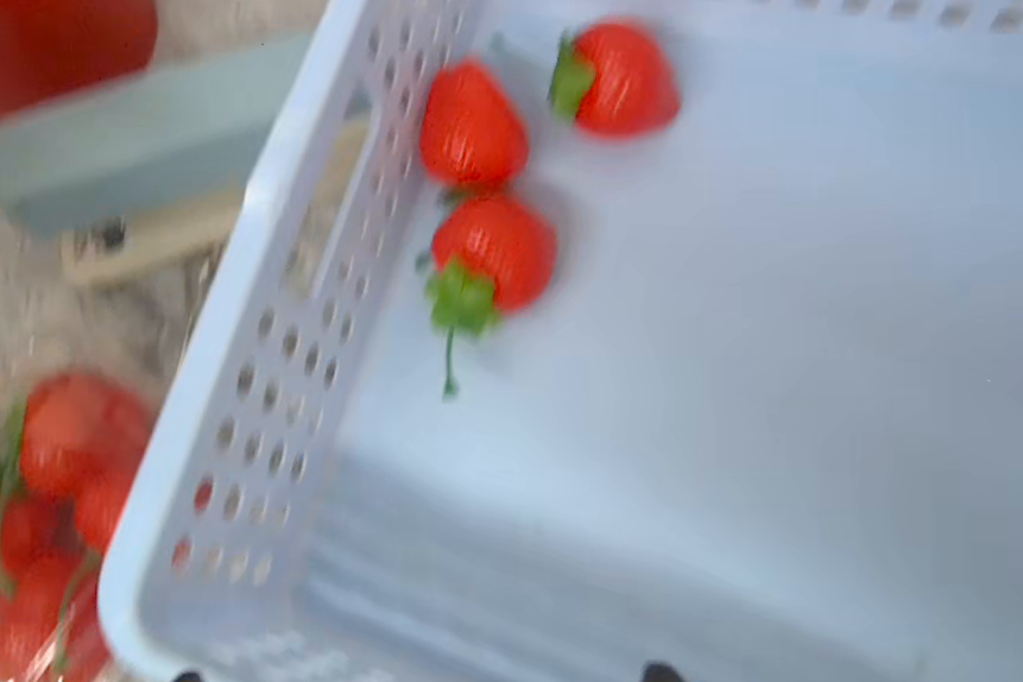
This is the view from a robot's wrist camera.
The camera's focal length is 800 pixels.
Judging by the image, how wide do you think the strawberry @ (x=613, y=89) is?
around 4.3 cm
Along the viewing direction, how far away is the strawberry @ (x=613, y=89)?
around 27.4 cm
